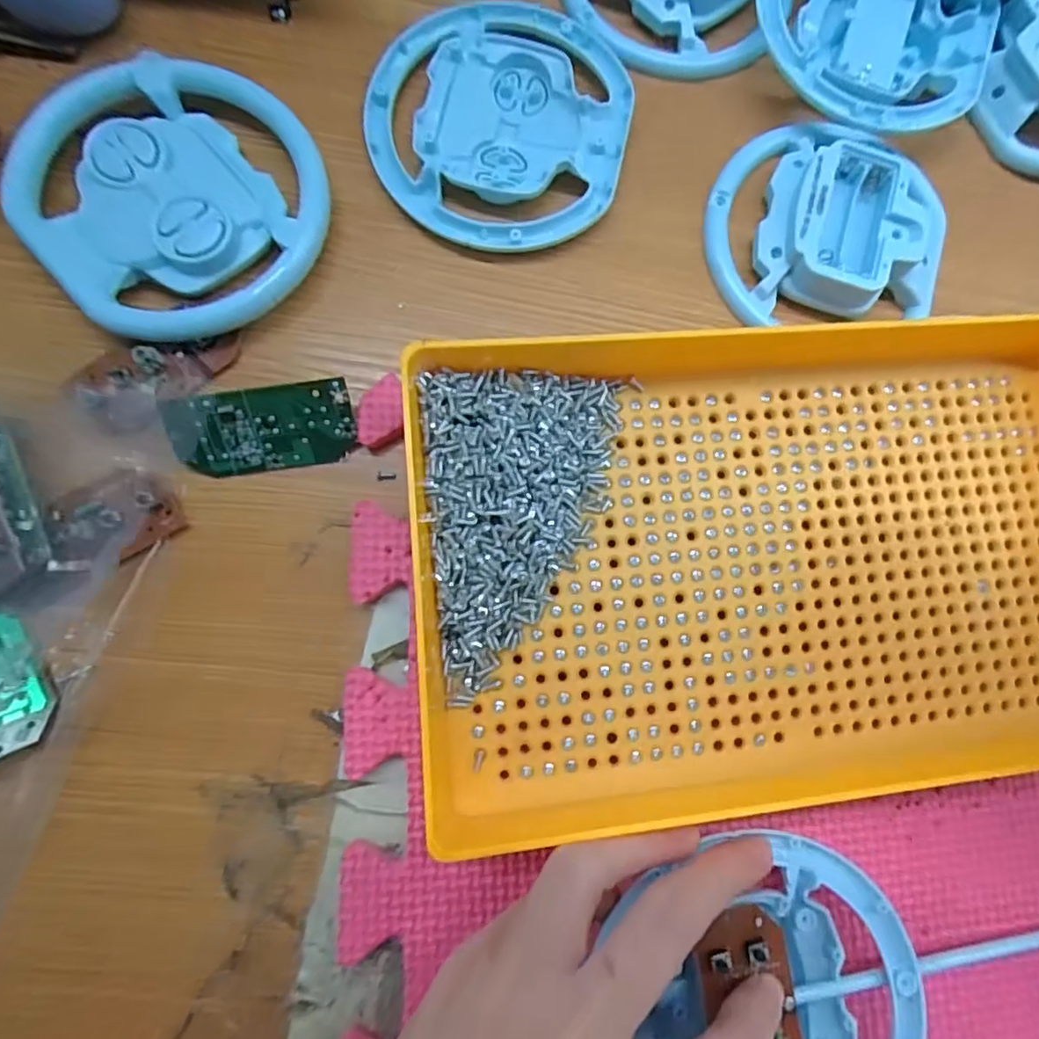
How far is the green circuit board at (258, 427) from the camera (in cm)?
21.3
